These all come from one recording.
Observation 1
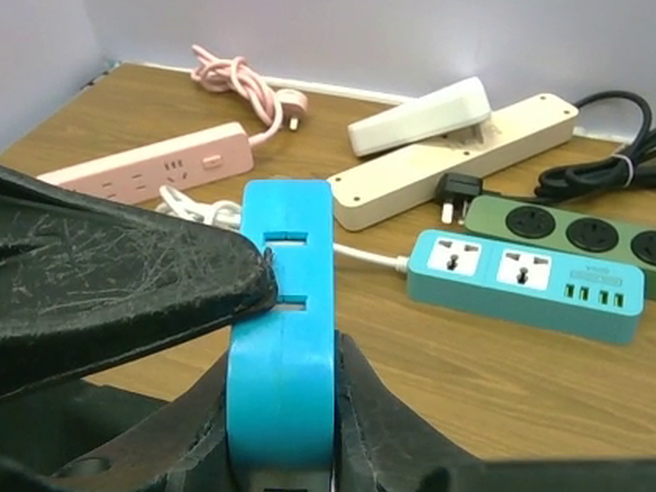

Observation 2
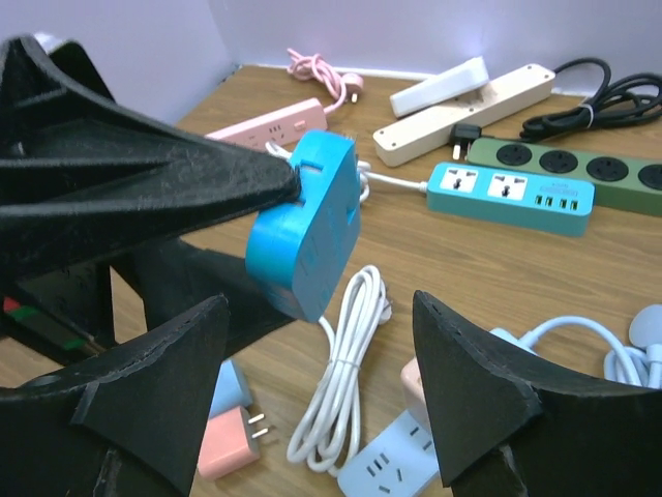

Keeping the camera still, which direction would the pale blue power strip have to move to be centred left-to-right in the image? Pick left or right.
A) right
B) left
B) left
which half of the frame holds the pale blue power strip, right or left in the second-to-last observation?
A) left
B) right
B) right
